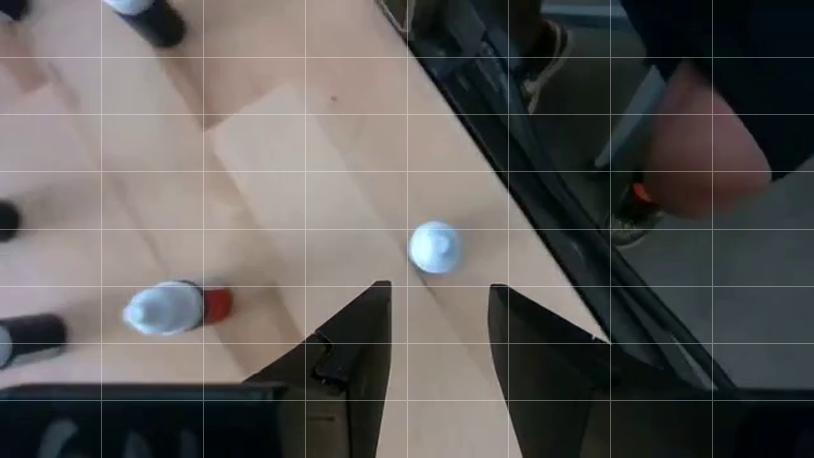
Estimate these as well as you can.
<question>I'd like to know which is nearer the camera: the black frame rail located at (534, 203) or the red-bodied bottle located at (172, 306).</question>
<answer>red-bodied bottle</answer>
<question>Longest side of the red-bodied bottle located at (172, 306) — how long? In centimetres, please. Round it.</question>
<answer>4</answer>
